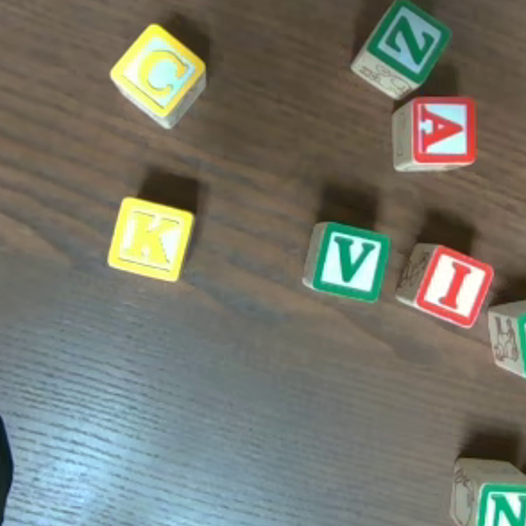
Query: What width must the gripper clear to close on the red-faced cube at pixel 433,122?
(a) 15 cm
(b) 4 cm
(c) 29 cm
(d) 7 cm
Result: (b) 4 cm
